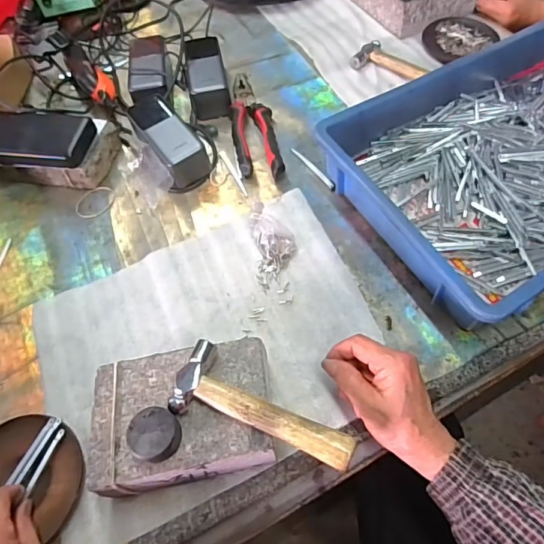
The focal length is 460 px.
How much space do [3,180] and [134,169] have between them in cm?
17.8

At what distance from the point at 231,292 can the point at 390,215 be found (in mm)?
192

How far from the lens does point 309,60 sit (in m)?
0.701

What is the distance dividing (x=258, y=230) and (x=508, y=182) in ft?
1.000

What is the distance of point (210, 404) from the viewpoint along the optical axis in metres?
0.382

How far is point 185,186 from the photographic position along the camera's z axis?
59.5cm

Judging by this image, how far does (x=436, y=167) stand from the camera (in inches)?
22.24

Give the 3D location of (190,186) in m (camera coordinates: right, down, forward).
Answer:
(-0.105, -0.113, 0.597)

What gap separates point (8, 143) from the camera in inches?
22.53

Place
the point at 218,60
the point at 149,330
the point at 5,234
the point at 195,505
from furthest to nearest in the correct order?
the point at 218,60 > the point at 5,234 > the point at 149,330 > the point at 195,505

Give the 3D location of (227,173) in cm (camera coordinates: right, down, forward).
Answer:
(-5.8, -13.1, 60.2)

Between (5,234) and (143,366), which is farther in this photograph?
(5,234)

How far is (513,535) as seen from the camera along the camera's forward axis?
336 mm

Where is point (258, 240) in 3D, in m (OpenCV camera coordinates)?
(-0.015, -0.038, 0.539)

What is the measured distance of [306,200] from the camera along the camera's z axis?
0.571 m

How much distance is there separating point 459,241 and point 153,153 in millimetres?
389

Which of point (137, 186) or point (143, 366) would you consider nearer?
point (143, 366)

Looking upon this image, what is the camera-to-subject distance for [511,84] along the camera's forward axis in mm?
640

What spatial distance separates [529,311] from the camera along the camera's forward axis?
46.5cm

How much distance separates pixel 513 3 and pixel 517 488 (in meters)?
0.752

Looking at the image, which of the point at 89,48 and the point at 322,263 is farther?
the point at 89,48

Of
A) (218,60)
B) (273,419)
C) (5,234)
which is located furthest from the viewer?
(218,60)

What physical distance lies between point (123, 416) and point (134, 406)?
1.1 cm
